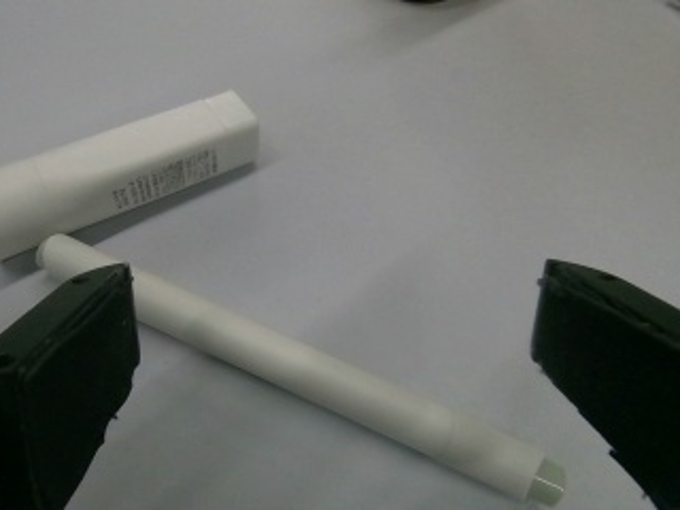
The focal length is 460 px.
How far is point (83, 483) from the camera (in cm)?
10.8
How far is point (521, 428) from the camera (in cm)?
12.3
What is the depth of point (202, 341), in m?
0.12
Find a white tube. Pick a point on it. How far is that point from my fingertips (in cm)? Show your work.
Where the fingertips would meet: pixel (326, 285), depth ≈ 11.4 cm
White tube: pixel (41, 196), depth ≈ 12.6 cm
Forward = object depth - fingertip depth = 12.6 - 11.4 = 1.2 cm
Right of the fingertips ≈ -7.7 cm
Down from the fingertips ≈ -2.4 cm
Straight-line distance = √(forward² + right² + down²) = √(1.2² + (-7.7)² + (-2.4)²) = 8.2 cm
